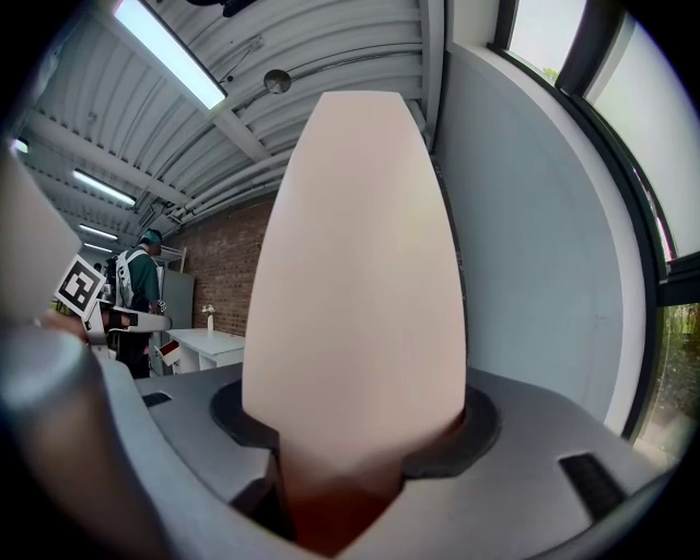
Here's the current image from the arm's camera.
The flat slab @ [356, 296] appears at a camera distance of 56 mm.
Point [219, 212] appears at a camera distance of 2121 mm.
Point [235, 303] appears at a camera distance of 1725 mm.
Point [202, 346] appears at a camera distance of 1069 mm.
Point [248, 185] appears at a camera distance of 1646 mm.
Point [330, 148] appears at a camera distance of 74 mm.
